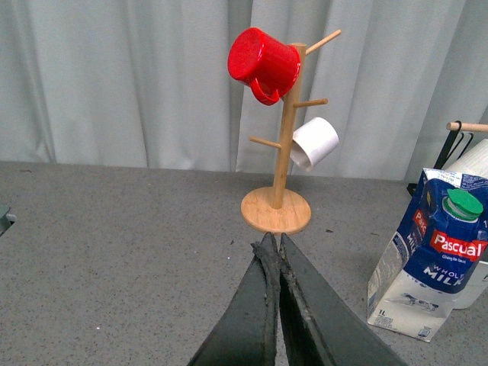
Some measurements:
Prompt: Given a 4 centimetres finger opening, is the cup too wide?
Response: Yes.

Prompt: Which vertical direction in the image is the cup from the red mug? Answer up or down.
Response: Down.

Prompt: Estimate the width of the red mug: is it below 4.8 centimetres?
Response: No.

